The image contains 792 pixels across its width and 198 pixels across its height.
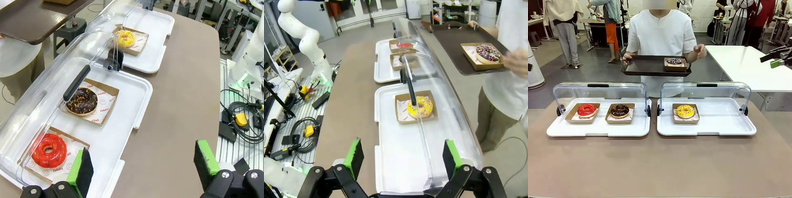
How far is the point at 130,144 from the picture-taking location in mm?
505

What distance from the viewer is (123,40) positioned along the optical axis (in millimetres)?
722

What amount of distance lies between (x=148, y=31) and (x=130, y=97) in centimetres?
38.8

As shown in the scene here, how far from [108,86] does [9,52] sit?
17.29 inches

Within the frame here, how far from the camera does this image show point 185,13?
2142 mm

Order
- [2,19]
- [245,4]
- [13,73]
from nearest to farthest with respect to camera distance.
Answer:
[2,19], [13,73], [245,4]

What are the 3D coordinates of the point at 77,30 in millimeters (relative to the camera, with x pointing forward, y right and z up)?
(1492, -455, 565)

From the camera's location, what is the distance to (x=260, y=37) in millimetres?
722

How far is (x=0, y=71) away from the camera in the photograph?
67.3cm

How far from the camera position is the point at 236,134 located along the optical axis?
73.1cm

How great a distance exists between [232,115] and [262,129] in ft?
0.643

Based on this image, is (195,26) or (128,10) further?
(195,26)

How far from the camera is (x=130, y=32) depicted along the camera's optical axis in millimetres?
764

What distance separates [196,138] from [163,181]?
171 millimetres

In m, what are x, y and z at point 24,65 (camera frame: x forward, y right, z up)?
(0.740, -0.467, 0.143)

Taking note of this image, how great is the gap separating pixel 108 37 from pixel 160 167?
14.38 inches

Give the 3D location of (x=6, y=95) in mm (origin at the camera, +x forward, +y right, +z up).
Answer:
(1489, -1140, 19)

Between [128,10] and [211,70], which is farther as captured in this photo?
[211,70]

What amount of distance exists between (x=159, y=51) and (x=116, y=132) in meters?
0.380

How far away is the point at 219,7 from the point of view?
2111 millimetres

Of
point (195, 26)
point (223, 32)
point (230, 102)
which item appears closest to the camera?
point (230, 102)

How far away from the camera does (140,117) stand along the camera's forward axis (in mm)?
524

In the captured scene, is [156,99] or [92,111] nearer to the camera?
[92,111]
